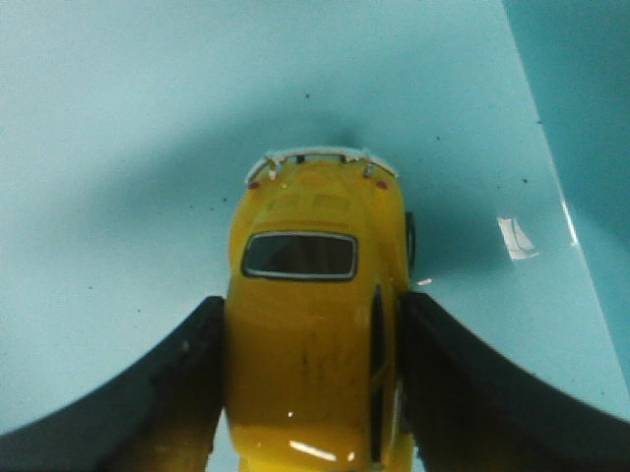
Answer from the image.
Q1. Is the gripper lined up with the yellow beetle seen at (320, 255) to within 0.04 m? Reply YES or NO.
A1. YES.

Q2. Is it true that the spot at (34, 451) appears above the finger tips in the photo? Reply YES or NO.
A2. NO.

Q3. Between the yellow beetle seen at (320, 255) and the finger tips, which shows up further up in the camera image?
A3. The yellow beetle seen at (320, 255).

